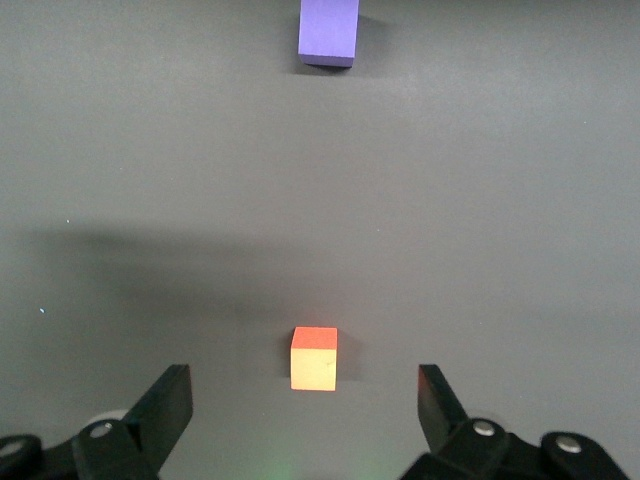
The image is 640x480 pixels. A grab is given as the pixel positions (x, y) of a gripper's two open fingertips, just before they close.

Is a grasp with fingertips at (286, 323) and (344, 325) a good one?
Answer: No

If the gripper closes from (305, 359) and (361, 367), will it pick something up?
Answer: No

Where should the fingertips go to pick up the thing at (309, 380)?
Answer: [[287, 356], [342, 358]]

